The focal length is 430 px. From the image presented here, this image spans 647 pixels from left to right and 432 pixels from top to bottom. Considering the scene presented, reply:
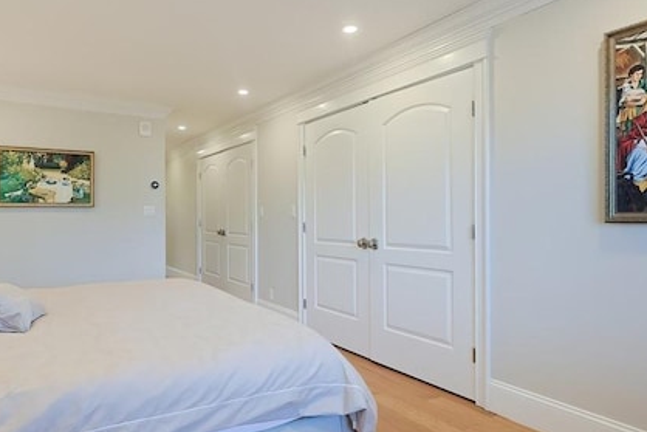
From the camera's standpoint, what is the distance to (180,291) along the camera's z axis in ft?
7.96

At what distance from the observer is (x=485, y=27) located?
2629 mm

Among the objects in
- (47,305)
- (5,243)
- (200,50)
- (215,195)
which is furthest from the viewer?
(215,195)

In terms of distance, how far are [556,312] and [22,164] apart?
4.32 metres

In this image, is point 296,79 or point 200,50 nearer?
point 200,50

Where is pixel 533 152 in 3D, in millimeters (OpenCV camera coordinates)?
(1079, -333, 2440)

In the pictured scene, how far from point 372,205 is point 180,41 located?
181 cm

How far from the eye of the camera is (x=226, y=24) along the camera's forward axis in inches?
104

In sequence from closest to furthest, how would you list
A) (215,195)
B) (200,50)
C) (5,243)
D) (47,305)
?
(47,305), (200,50), (5,243), (215,195)

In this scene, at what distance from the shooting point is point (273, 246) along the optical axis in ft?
15.0

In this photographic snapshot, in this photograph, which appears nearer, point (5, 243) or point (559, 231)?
point (559, 231)

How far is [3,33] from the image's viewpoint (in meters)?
2.56

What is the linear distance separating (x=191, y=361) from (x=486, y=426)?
178 cm

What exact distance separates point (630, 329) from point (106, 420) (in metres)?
2.18

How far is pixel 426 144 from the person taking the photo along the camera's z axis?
2976 mm

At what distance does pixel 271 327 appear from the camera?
1.76 m

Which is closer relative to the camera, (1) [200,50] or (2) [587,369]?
(2) [587,369]

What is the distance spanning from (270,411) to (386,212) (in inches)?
79.5

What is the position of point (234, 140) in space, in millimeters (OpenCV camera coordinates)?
(-1114, -929, 5189)

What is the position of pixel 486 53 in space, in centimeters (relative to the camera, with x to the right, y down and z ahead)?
(91, -93, 262)

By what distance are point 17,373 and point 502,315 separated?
92.8 inches

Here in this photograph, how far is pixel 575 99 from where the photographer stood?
7.49 ft

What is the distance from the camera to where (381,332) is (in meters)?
3.31
